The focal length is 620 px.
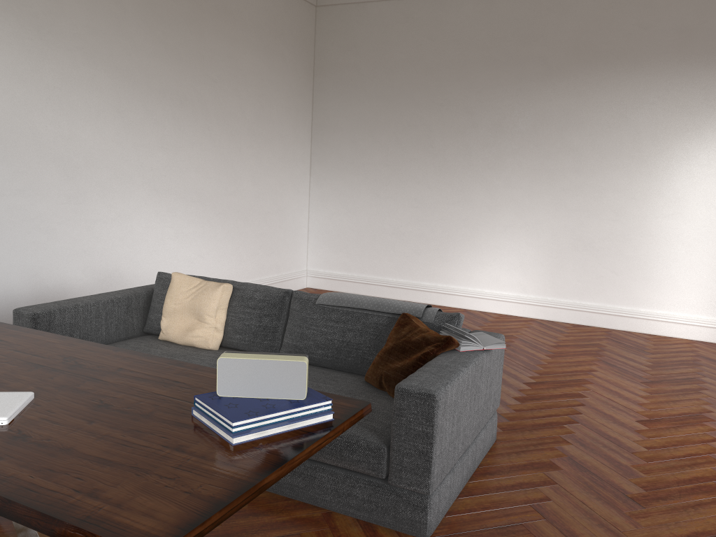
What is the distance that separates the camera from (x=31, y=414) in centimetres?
183

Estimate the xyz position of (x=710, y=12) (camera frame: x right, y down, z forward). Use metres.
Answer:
(3.47, -2.65, 6.10)

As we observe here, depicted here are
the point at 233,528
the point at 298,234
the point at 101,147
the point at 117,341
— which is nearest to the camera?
the point at 233,528

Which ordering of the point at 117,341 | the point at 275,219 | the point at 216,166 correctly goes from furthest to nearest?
the point at 275,219
the point at 216,166
the point at 117,341

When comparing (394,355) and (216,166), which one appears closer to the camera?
(394,355)

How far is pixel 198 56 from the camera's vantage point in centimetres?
612

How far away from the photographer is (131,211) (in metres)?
5.56

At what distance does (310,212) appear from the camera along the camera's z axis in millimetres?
8361

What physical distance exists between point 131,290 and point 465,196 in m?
4.35

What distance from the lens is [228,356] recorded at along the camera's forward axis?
1884 millimetres

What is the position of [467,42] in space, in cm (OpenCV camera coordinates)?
(126, -277, 716)

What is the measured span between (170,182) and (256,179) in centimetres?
142

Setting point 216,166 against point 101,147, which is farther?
point 216,166

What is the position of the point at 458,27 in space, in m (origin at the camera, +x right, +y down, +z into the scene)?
(1.16, -2.95, 7.19)

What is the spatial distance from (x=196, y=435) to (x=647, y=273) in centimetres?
607

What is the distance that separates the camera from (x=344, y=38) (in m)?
7.83

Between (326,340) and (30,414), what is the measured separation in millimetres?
2006

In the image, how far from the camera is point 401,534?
2.65m

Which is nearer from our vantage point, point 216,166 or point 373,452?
point 373,452

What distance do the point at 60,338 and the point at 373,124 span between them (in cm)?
579

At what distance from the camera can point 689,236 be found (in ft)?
21.1

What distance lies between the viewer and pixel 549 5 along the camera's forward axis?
265 inches

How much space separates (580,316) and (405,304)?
160 inches
